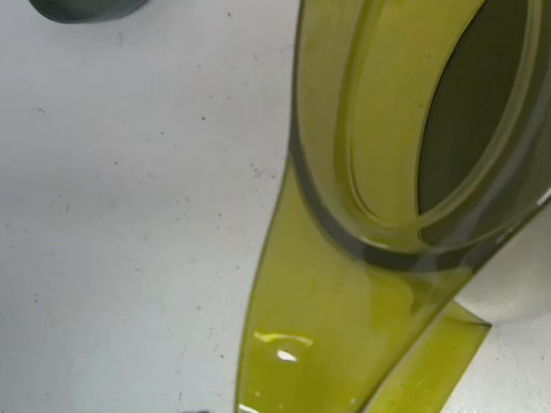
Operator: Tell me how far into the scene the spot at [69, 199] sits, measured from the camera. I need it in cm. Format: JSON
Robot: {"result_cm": 35.7}
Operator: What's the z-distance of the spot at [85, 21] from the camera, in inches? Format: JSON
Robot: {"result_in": 14.1}
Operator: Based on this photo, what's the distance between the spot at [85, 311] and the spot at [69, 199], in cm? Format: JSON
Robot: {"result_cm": 6.3}
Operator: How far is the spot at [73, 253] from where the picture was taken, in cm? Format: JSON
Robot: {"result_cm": 35.0}
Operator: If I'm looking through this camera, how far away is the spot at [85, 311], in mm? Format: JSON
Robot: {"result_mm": 340}
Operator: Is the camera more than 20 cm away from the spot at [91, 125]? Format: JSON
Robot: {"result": true}
